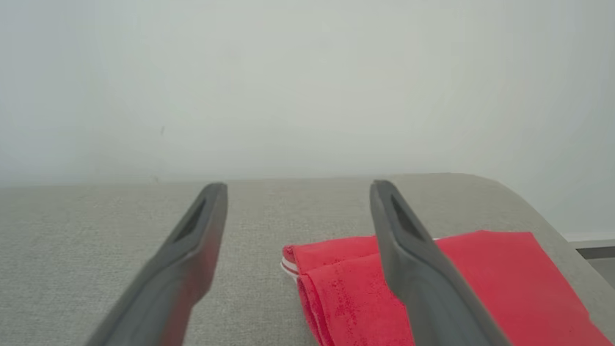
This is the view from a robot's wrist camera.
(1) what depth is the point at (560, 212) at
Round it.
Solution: 70 centimetres from the camera.
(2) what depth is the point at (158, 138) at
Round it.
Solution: 57 centimetres from the camera.
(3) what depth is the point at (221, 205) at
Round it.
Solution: 10 centimetres from the camera.
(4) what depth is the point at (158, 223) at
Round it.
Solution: 36 centimetres from the camera.
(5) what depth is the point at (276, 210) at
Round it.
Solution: 38 centimetres from the camera.
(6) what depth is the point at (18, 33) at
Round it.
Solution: 49 centimetres from the camera.
